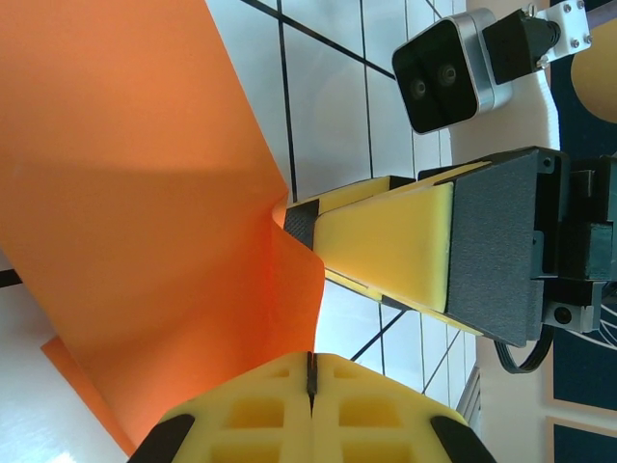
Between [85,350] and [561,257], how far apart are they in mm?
150

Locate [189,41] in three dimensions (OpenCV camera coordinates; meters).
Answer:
(-0.043, -0.071, 0.140)

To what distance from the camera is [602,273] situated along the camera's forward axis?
0.12 meters

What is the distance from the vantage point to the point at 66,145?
103 millimetres

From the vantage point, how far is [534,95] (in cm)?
15.2

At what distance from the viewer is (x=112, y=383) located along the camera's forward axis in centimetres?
11.2

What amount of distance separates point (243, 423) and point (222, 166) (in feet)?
0.34

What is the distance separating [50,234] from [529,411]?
0.76 m

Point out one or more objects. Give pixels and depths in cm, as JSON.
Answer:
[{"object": "paper", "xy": [146, 193], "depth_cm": 12.2}]

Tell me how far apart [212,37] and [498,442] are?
2.574ft

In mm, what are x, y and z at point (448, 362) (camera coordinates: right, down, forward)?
(179, 162, 478)

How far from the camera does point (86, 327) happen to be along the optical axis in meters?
0.11

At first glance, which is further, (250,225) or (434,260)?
(250,225)

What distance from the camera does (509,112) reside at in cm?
16.0

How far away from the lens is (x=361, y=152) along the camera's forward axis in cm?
26.4

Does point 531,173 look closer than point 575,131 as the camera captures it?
Yes

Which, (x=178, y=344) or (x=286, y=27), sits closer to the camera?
(x=178, y=344)

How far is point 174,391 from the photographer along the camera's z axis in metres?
0.13
